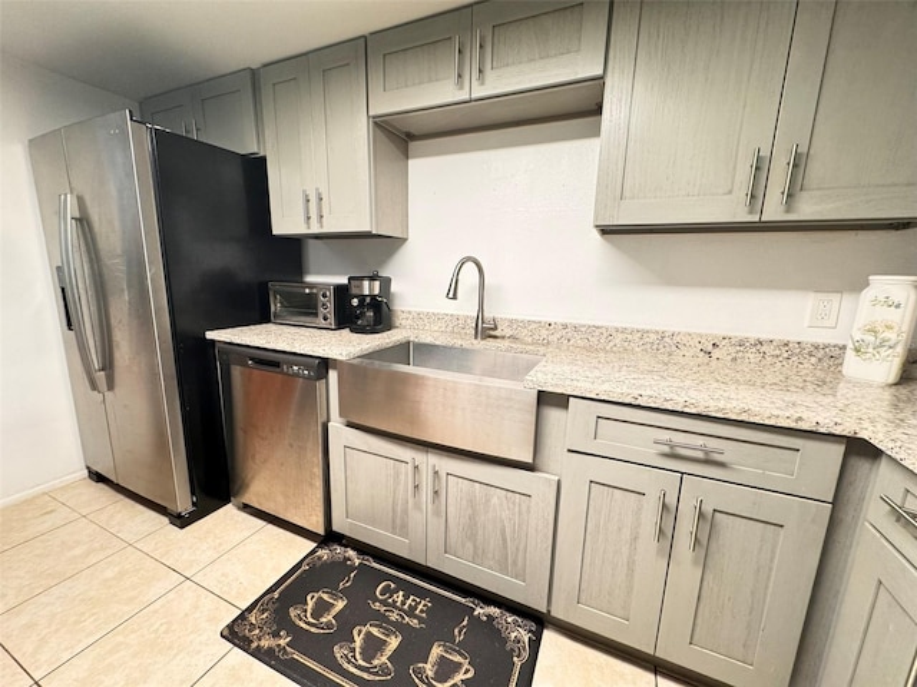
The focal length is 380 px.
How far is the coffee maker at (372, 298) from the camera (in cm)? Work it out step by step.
Edges: (373, 272), (372, 333)
True span ≈ 29.9 cm
Span in the image = √((373 - 372)² + (333 - 272)²) = 61 px
Distance from the camera = focal length × true span / span in the image = 380 × 29.9 / 61 = 186.3 cm
